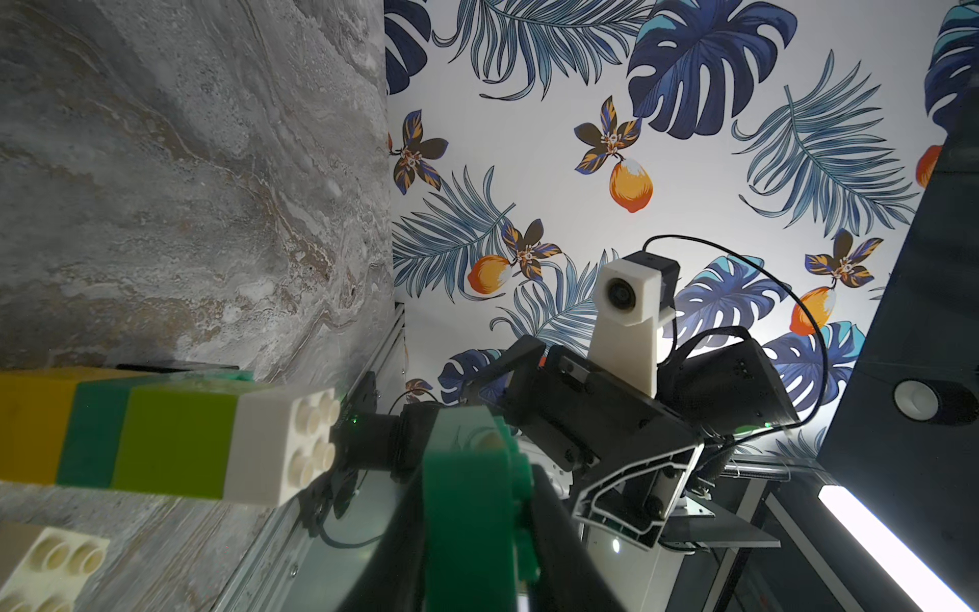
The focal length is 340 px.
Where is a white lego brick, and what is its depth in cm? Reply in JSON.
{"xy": [283, 451], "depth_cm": 11.2}
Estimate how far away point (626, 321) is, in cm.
21.5
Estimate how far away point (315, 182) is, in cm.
33.6
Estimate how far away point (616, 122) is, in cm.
59.0
